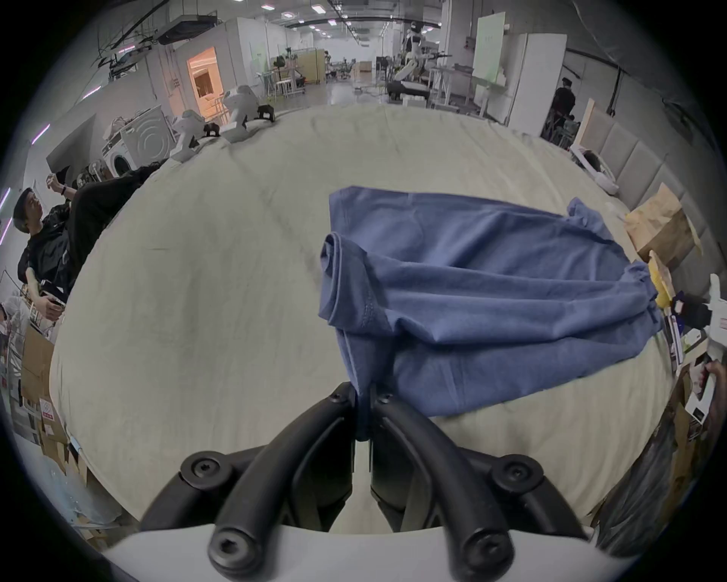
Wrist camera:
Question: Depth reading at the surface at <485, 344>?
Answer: Its depth is about 5.8 in.

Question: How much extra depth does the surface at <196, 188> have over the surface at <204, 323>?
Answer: 6.1 in.

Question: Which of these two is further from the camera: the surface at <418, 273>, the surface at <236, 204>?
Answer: The surface at <236, 204>, it's more distant.

